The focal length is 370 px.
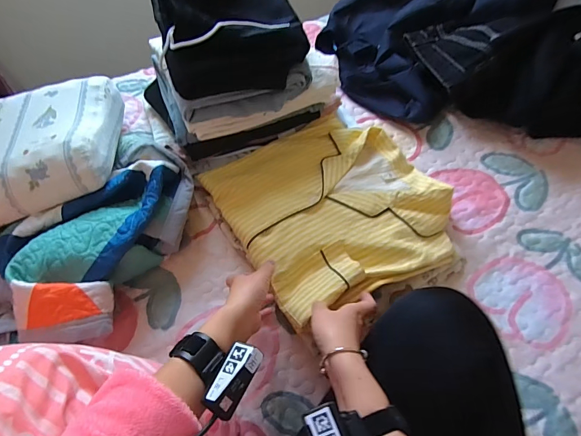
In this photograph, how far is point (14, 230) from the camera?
0.526m

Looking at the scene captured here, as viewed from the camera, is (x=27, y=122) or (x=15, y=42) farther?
(x=15, y=42)

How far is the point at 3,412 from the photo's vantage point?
293 millimetres

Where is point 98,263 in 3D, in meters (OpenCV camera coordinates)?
(-0.268, 0.064, 0.485)

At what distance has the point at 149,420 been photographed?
0.300m

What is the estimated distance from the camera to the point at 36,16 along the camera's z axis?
1115 millimetres

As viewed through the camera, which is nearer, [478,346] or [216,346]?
[216,346]

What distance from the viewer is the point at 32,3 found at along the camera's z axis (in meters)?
1.086

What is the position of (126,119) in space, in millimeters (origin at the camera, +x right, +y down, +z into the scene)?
(-356, -212, 764)

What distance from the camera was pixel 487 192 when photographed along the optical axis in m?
0.729

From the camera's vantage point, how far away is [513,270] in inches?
25.67

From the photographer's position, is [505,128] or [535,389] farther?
[505,128]

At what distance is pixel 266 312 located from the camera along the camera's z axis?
21.31 inches

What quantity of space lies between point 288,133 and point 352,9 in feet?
1.472

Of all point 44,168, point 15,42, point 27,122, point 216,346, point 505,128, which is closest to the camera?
point 216,346

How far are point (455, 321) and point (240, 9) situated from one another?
1.823 ft

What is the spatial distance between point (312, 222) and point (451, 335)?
0.243m

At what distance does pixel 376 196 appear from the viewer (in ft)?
2.040

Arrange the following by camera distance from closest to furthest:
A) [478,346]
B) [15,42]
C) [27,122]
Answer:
[478,346]
[27,122]
[15,42]

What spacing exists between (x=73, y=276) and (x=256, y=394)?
1.005 ft

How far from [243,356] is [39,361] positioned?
20.9cm

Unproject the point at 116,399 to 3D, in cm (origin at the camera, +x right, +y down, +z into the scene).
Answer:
(-15.3, 15.9, 30.5)

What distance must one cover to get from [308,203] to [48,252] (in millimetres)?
390
